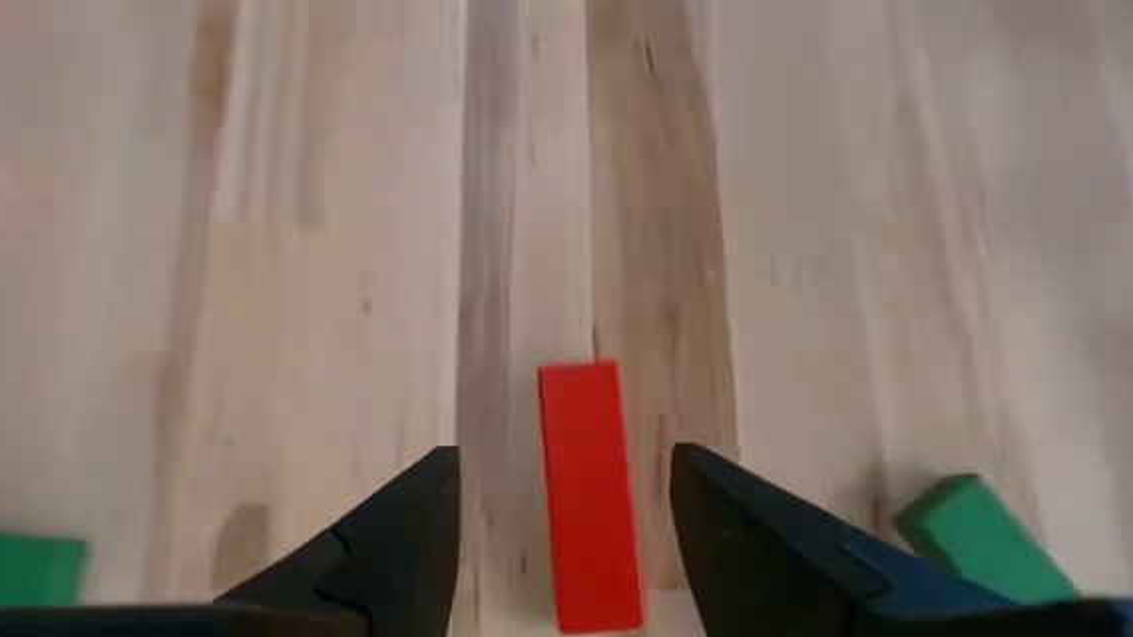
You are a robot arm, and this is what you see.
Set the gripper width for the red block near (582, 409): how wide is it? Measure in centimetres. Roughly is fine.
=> 2 cm.
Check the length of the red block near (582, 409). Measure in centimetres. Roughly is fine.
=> 7 cm.
